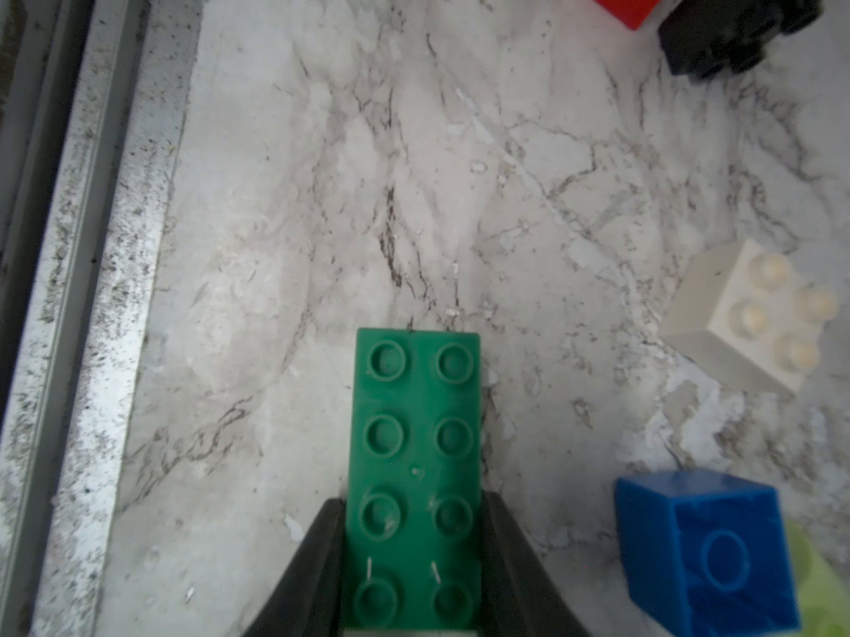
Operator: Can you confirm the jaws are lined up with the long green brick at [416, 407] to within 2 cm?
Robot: No
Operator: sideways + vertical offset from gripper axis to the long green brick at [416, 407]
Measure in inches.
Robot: Right 0.1 in, up 1.2 in
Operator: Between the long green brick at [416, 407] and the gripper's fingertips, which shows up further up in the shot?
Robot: The long green brick at [416, 407]
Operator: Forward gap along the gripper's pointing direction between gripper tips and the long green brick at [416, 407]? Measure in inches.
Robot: 0.2 in
